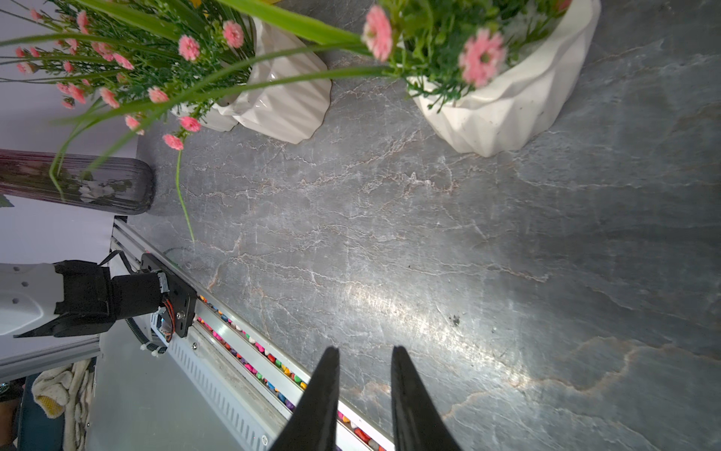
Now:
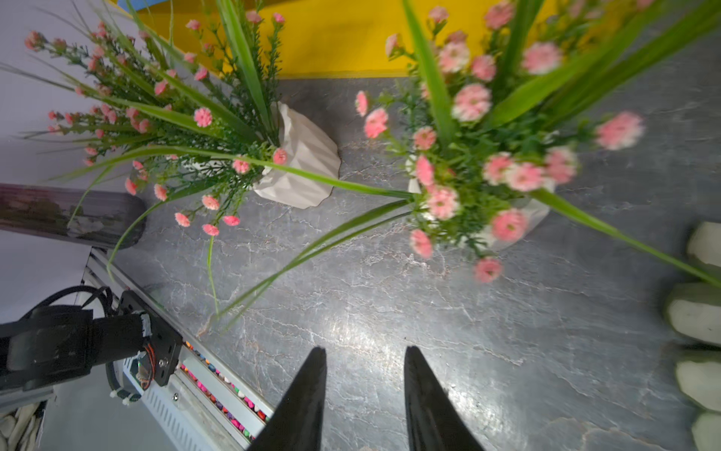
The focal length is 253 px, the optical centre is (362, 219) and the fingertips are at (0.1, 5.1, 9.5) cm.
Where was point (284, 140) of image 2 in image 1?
[257, 47]
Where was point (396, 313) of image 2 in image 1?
[398, 241]
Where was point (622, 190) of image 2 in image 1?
[692, 39]
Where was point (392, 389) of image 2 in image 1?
[397, 321]
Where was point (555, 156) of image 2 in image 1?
out of view
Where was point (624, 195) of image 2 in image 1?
[695, 46]
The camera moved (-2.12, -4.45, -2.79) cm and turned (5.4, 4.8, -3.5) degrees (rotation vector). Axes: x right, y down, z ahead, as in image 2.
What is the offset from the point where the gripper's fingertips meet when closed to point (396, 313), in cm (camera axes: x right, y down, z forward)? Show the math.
Match in image 1: (398, 241)
Lens distortion: small, but non-square pixels can throw off triangulation
Depth by eye ≈ 24.0 cm
Right of the camera ≈ 3.2 cm
Down from the camera ≈ 8.3 cm
From the fingertips = (right, down, depth) − fingertips = (3.2, 8.3, 24.0) − (0.1, 5.1, 9.5) = (3.1, 3.2, 14.5) cm
Between the fingers? no
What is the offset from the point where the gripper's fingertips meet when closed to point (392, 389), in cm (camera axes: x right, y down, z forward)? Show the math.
Match in image 1: (397, 321)
Lens distortion: small, but non-square pixels can throw off triangulation
Depth by eye ≈ 23.0 cm
Right of the camera ≈ 2.8 cm
Down from the camera ≈ 14.4 cm
From the fingertips = (right, down, depth) − fingertips = (2.8, 14.4, 23.0) − (0.1, 5.1, 9.5) = (2.7, 9.3, 13.5) cm
Between the fingers? no
